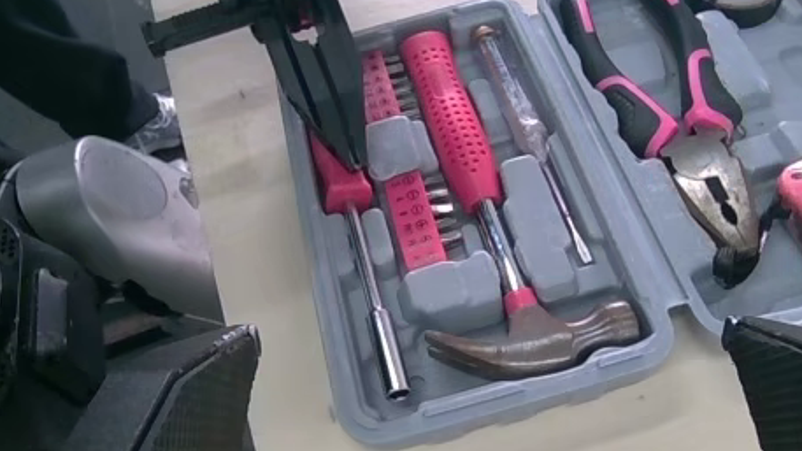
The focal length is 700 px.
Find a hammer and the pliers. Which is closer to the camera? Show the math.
Hammer: pixel (543, 344), depth ≈ 24.6 cm
Pliers: pixel (695, 148), depth ≈ 28.1 cm
Compare the depths: 24.6 < 28.1
Closer to the camera: hammer
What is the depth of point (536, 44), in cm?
31.7
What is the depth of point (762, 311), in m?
0.246
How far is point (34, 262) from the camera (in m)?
0.330
